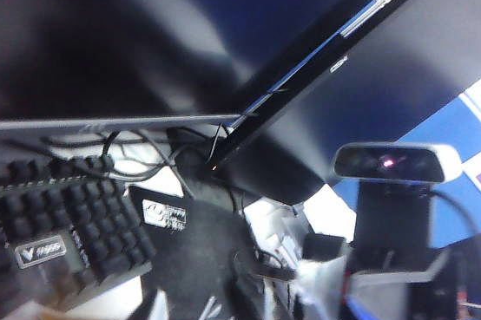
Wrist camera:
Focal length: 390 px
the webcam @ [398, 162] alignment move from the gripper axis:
Right by 4 inches, down by 2 inches.
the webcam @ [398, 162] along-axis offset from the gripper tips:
6 inches.
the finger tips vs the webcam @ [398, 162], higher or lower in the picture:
Lower.
